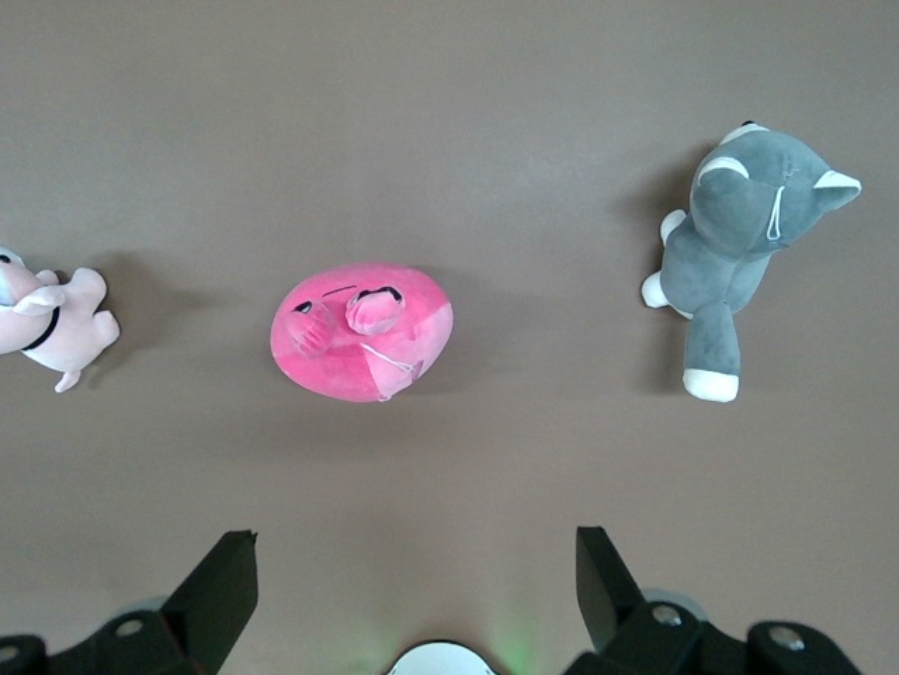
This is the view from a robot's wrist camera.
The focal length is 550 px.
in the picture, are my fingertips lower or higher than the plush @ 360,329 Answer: lower
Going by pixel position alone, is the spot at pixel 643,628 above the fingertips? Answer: no
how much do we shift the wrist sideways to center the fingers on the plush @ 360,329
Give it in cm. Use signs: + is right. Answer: -6.5
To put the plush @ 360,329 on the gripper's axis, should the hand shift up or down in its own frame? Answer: up
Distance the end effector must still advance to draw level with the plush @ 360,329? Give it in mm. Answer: 308
